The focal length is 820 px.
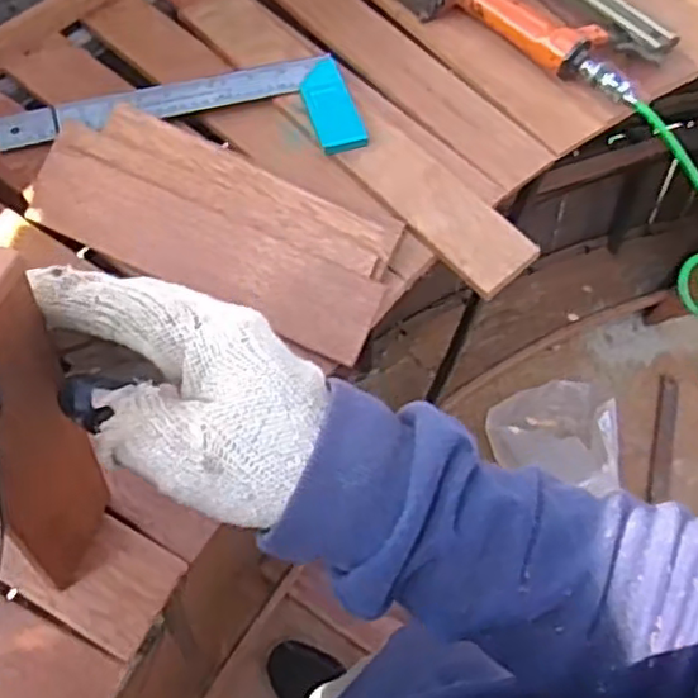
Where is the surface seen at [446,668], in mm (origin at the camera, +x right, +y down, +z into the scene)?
(62, 202, 564)

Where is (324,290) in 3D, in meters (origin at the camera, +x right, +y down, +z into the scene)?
(-0.018, -0.044, 0.600)

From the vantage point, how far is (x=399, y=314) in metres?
1.623

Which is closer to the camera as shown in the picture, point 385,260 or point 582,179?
point 385,260

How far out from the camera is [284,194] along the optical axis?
63.0 centimetres

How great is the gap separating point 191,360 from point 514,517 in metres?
0.149

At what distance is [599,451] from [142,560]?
39.70 inches

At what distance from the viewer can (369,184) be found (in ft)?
2.231

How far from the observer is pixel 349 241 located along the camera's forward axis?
0.619m

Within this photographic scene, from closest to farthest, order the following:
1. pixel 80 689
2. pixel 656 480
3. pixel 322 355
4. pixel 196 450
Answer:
1. pixel 196 450
2. pixel 80 689
3. pixel 322 355
4. pixel 656 480

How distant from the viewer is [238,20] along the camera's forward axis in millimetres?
765

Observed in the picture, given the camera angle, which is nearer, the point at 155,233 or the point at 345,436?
the point at 345,436

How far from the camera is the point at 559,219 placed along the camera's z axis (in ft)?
5.438

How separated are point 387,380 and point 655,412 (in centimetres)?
50.9

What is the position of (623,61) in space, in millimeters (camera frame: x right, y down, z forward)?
(270, -284, 785)

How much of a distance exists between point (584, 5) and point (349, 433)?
2.080 feet

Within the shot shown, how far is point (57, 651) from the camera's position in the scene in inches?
20.14

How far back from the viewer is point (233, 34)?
762 mm

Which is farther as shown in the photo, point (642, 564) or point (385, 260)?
point (385, 260)

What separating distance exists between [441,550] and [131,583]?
0.259 m

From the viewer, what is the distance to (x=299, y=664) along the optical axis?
1.293 meters

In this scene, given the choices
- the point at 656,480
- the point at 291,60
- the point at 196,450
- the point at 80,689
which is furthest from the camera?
the point at 656,480

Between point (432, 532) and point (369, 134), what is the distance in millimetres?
437
